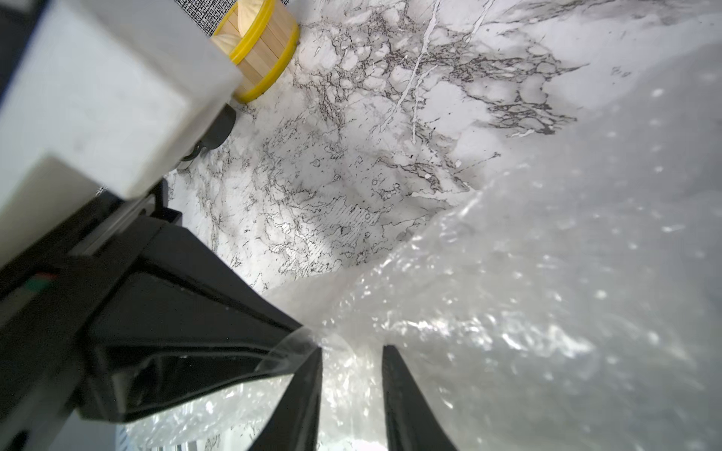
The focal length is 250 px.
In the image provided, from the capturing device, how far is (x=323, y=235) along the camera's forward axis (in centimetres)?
24.7

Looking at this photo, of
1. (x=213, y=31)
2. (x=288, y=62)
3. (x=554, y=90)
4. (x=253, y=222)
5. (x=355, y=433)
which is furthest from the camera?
(x=213, y=31)

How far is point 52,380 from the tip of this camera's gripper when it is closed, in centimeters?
8.3

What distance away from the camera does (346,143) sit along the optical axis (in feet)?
0.90

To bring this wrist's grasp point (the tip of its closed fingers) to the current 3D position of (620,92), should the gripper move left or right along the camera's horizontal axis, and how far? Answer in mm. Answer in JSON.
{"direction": "right", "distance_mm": 167}

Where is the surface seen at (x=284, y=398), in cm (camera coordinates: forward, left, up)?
(6.9, 1.8, -4.5)

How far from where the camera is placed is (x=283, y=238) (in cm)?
27.5

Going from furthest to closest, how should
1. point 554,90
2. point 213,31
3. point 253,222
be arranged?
point 213,31 > point 253,222 > point 554,90

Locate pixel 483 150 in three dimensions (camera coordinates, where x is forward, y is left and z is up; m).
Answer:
(0.192, -0.100, 0.049)

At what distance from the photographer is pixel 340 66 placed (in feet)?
1.09

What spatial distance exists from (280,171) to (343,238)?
0.14 meters

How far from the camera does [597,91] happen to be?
0.537ft

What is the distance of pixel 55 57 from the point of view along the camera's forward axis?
3.8 centimetres

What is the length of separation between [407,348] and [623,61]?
0.22 metres

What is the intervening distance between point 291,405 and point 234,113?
48.8 cm

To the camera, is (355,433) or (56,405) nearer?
(56,405)

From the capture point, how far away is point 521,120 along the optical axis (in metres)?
0.18

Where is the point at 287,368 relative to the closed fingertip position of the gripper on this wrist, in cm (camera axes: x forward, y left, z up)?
(0.7, 2.7, -0.6)

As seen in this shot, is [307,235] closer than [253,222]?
Yes

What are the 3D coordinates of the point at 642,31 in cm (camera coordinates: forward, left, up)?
(16.2, -18.7, 11.2)

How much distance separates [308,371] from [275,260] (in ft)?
0.67

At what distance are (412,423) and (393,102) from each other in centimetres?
25.5

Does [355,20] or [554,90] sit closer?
[554,90]

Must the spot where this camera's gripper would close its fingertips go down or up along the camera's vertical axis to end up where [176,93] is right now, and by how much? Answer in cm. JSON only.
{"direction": "up", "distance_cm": 7.1}

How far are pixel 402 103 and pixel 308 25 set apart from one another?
0.29 metres

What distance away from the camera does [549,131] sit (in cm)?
17.1

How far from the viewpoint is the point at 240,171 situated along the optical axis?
1.233 feet
